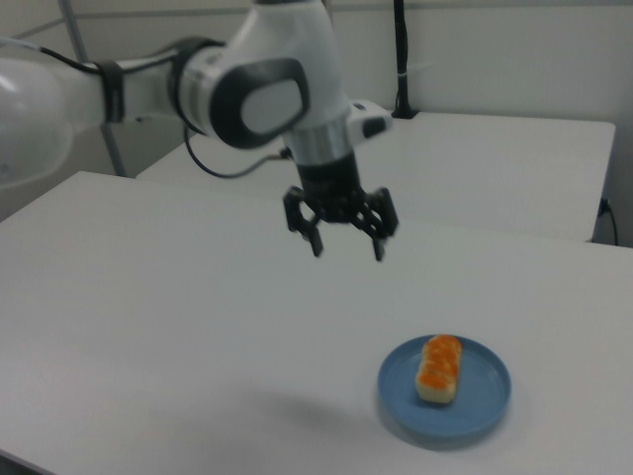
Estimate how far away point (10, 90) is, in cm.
48.2
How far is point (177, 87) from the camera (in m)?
0.654
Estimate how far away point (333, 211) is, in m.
0.779
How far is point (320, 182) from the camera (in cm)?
72.5
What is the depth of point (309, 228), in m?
0.813
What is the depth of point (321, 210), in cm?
77.5
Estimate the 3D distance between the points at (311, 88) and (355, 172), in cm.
13.4
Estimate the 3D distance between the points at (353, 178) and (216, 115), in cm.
20.6
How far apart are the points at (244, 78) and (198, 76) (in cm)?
5.9
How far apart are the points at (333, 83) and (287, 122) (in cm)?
7.7
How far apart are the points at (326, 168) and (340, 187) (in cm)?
3.1
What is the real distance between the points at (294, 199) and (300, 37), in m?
0.238
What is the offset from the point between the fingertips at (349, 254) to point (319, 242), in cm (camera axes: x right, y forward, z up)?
-4.1, 1.2, 1.6
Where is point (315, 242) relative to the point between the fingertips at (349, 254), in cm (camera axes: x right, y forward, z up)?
-4.8, -0.2, 1.6
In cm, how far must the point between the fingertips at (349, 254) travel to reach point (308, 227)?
7.2
